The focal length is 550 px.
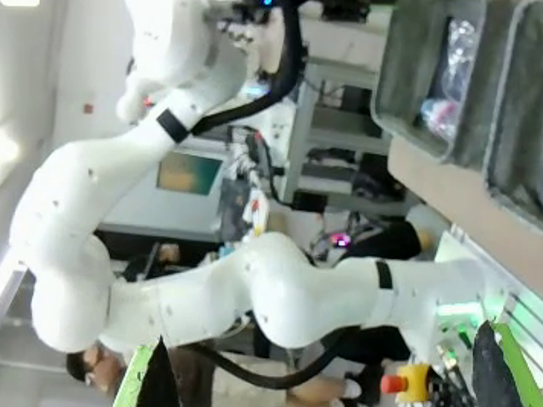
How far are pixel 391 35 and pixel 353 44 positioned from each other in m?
2.115

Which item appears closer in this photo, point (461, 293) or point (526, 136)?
point (526, 136)

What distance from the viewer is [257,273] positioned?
2.723 feet

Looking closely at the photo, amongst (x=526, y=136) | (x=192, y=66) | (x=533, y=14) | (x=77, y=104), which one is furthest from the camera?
(x=77, y=104)

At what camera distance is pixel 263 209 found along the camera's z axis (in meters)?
2.307

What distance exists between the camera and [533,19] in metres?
0.513

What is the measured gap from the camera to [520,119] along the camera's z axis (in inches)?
21.83

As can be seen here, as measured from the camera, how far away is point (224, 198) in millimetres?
2825

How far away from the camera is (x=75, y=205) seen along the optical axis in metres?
0.645

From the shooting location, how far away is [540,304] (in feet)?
2.462

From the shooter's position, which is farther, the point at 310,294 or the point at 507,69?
the point at 310,294

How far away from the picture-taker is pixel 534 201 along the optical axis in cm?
56.5

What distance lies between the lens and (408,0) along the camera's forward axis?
832mm

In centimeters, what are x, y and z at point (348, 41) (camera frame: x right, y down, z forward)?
(40.4, -86.1, 287.0)

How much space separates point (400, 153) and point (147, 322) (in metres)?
0.518

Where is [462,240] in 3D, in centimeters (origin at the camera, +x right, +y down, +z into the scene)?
(35.4, 6.8, 99.3)

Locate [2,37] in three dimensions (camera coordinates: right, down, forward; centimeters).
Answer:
(-179.5, -109.0, 330.0)

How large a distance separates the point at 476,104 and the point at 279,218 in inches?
71.31

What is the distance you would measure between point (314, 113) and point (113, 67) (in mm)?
3537

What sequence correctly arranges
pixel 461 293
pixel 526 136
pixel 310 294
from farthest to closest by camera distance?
pixel 461 293 > pixel 310 294 > pixel 526 136

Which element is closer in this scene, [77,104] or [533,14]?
[533,14]

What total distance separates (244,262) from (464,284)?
0.372 meters

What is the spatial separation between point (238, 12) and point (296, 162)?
1.565 m
